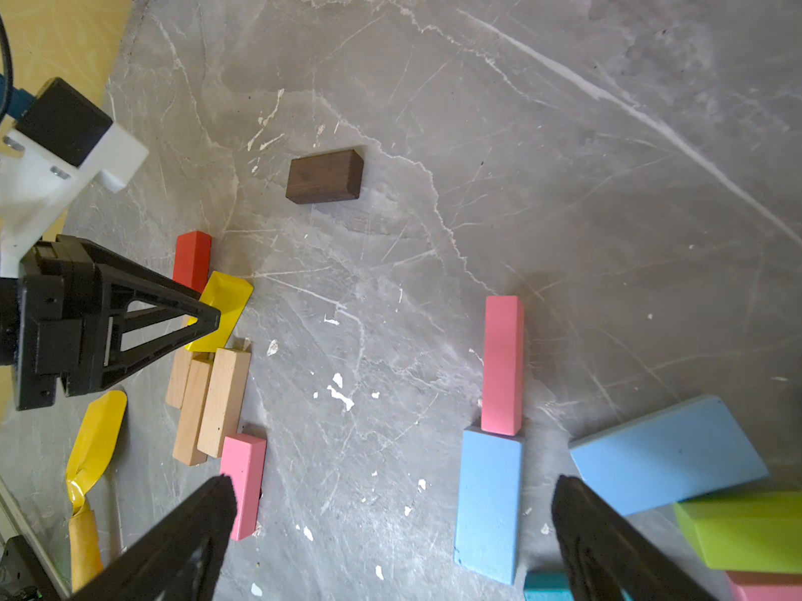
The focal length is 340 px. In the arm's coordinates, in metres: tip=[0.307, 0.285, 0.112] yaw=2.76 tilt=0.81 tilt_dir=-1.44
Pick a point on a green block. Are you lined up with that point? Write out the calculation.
Green block: pixel (769, 531)
Where the gripper would land if lowered straight down: (468, 446)
Gap right in the image ≈ 0.103 m
Gap up in the image ≈ -0.016 m
Image right, in the arm's axes = (cos(yaw), sin(yaw)) = (cos(2.76), sin(2.76)) = (-0.928, 0.372)
Image up, in the arm's axes = (-sin(yaw), cos(yaw)) = (-0.372, -0.928)
Move = gap right × image right + gap up × image up = 0.103 × (-0.928, 0.372) + (-0.016) × (-0.372, -0.928) = (-0.090, 0.053) m
New position = tip + move = (0.307, 0.285) + (-0.090, 0.053) = (0.217, 0.338) m
Length of the move = √((-0.090)² + 0.053²) = 0.104 m
Lined up (within 0.02 m)? 0.104 ≥ 0.02, so no
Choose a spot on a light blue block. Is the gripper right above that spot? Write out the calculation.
Light blue block: pixel (488, 499)
Where the gripper would land if lowered straight down: (468, 446)
Gap right in the image ≈ 0.009 m
Gap up in the image ≈ -0.021 m
Image right, in the arm's axes = (cos(yaw), sin(yaw)) = (cos(2.76), sin(2.76)) = (-0.928, 0.372)
Image up, in the arm's axes = (-sin(yaw), cos(yaw)) = (-0.372, -0.928)
Move = gap right × image right + gap up × image up = 0.009 × (-0.928, 0.372) + (-0.021) × (-0.372, -0.928) = (-0.001, 0.023) m
New position = tip + move = (0.307, 0.285) + (-0.001, 0.023) = (0.306, 0.308) m
Length of the move = √((-0.001)² + 0.023²) = 0.023 m
Lined up (within 0.02 m)? 0.023 ≥ 0.02, so no
